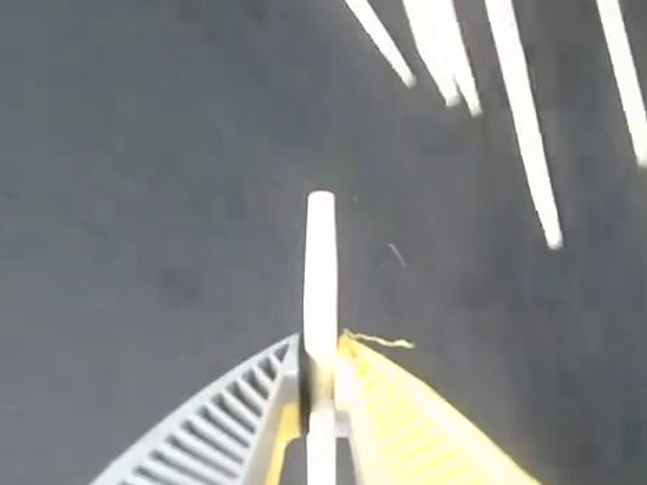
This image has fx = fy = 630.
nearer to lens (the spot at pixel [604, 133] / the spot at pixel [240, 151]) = the spot at pixel [604, 133]
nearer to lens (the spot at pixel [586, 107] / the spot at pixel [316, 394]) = the spot at pixel [316, 394]
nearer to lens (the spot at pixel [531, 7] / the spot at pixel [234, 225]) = the spot at pixel [531, 7]
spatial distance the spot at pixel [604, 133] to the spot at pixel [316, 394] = 139 millimetres
